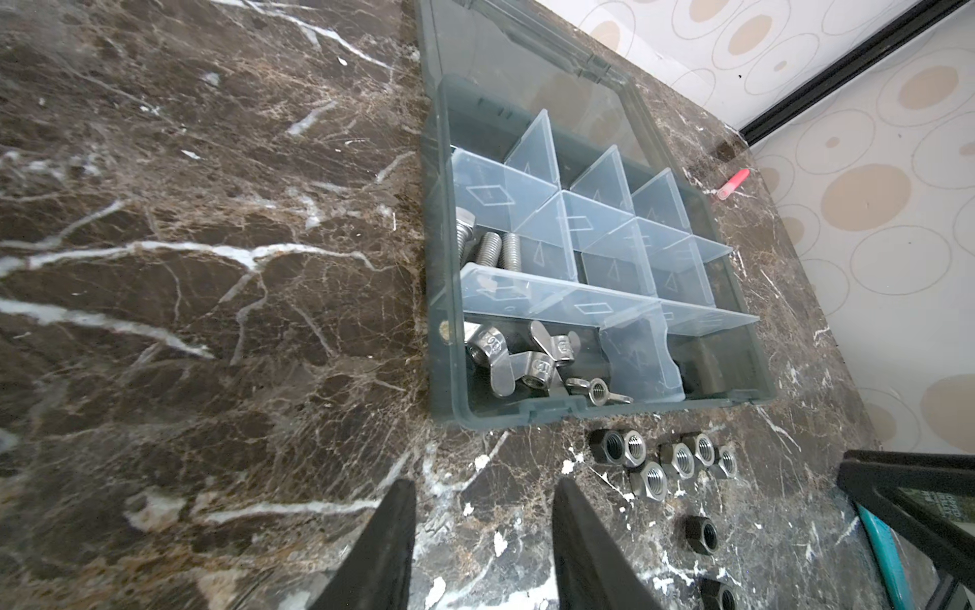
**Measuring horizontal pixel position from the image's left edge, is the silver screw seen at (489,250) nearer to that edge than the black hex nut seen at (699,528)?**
yes

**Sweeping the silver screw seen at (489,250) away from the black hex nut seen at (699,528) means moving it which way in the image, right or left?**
left

